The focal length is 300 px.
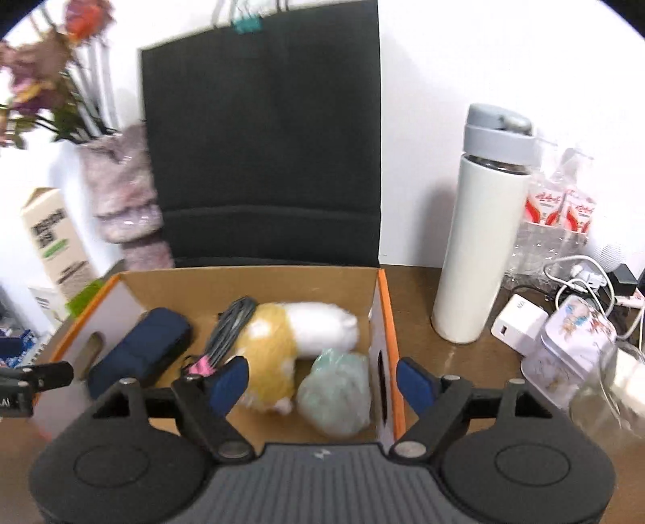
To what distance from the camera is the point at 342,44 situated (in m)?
0.176

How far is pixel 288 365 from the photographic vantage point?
0.242 metres

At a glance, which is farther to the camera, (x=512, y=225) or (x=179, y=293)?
(x=179, y=293)

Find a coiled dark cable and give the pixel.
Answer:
(231, 327)

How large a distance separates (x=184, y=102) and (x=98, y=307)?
0.804 feet

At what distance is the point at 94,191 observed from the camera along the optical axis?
28.2 cm

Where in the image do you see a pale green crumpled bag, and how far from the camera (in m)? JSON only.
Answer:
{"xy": [336, 387], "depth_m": 0.212}

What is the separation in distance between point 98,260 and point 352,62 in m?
0.583

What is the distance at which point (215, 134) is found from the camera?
0.249 metres

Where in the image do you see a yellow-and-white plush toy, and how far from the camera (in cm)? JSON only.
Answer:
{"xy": [278, 346], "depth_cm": 24.8}

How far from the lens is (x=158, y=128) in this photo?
24.7 centimetres

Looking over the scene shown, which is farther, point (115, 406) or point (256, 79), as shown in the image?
point (256, 79)

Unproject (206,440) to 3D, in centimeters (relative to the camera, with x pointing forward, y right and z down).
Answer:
(5.8, -2.6, 3.3)

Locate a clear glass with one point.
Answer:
[605,395]

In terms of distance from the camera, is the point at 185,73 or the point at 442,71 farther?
the point at 442,71

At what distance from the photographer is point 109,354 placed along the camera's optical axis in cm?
26.2

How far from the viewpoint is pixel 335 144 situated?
0.763 ft

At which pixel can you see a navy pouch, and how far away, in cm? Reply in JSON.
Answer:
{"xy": [139, 350], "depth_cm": 26.5}

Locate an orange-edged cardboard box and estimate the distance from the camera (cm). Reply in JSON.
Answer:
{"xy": [384, 298], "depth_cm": 25.5}

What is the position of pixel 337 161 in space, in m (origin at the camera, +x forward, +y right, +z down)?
(0.242, 0.012, -0.112)

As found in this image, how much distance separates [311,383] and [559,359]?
0.745 feet

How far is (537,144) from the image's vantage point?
0.847 feet

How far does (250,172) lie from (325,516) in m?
0.284
